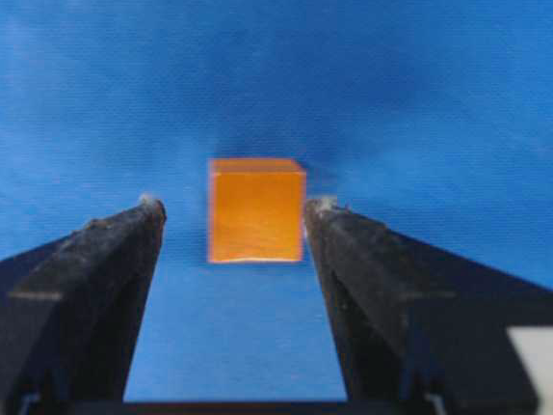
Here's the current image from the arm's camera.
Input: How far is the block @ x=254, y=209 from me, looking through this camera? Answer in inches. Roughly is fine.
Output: about 7 in
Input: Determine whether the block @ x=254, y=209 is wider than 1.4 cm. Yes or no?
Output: yes
